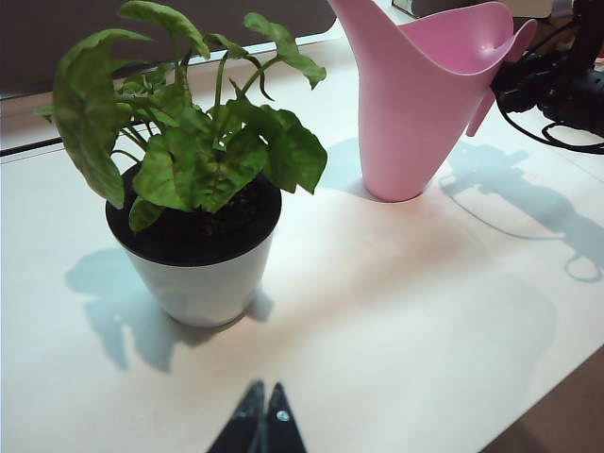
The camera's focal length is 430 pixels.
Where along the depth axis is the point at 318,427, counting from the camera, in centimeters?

35 centimeters.

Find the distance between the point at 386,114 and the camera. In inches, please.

Maybe 17 inches.

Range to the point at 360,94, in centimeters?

The point at 360,94 sits about 45 centimeters away.

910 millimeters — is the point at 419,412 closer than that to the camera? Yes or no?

Yes.

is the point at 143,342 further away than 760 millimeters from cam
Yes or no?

No.

